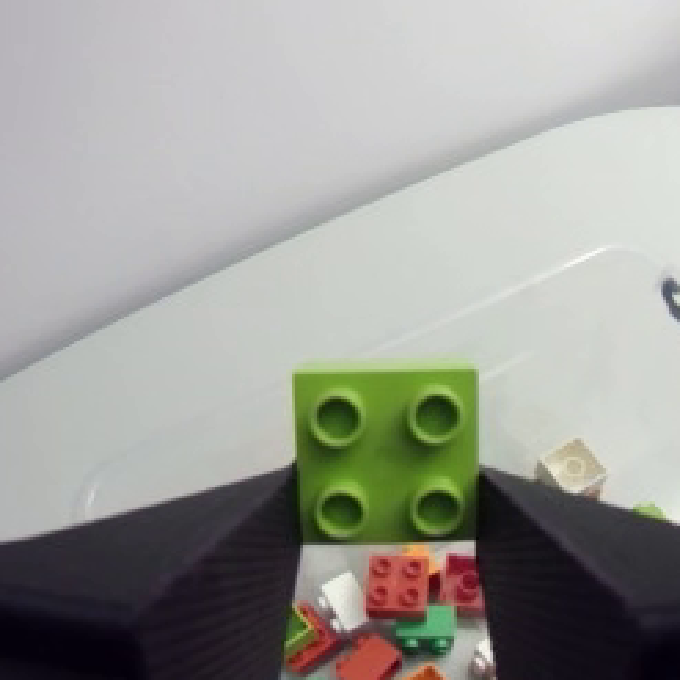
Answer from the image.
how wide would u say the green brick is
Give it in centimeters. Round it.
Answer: 3 cm
